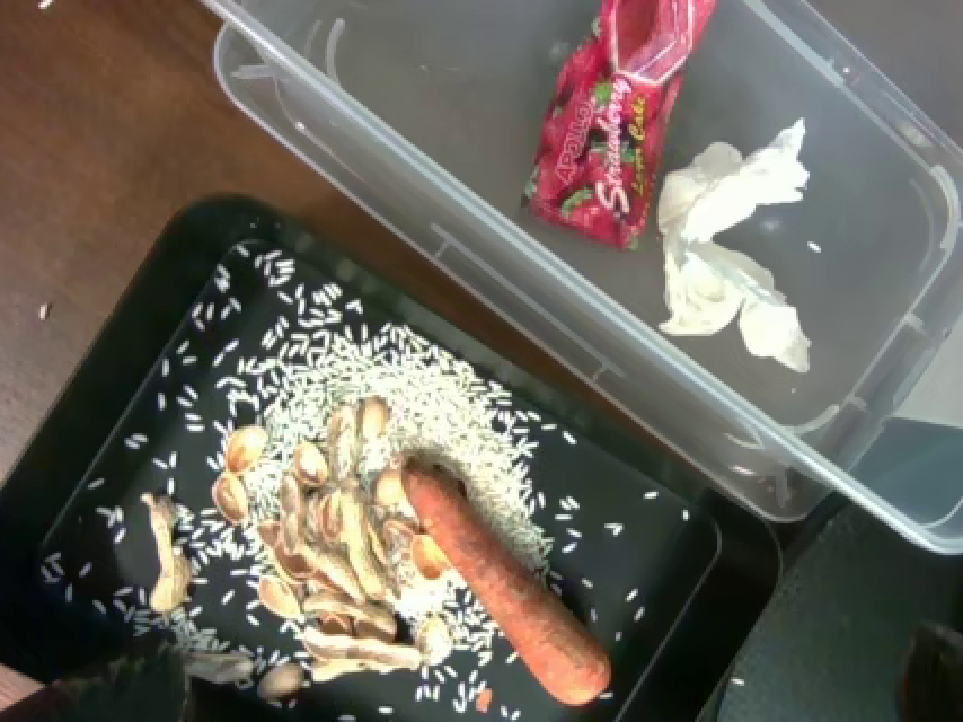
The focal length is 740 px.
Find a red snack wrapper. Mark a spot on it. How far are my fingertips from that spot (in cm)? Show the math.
Where the fingertips would meet: at (542, 667), depth ≈ 9.5 cm
Red snack wrapper: at (605, 125), depth ≈ 29.7 cm
Forward = object depth - fingertip depth = 29.7 - 9.5 = 20.2 cm
Right of the fingertips ≈ 2.4 cm
Down from the fingertips ≈ -14.8 cm
Distance = √(forward² + right² + down²) = √(20.2² + 2.4² + (-14.8)²) = 25.2 cm
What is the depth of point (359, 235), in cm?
30.1
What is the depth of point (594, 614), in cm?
32.8
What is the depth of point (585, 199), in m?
0.30
